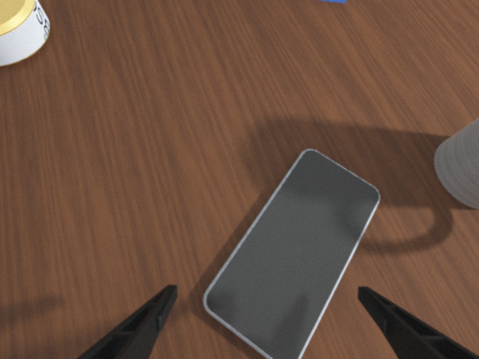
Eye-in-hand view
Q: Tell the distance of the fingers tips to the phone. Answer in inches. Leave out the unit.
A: 2.3
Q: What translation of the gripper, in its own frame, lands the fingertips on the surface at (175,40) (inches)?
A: 3.2 to the left; 7.2 up; 6.0 forward
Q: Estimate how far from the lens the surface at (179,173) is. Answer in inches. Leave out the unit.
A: 9.1
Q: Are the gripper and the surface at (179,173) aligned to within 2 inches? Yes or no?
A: no
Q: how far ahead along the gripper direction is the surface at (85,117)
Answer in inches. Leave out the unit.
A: 3.8
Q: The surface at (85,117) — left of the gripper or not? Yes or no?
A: yes
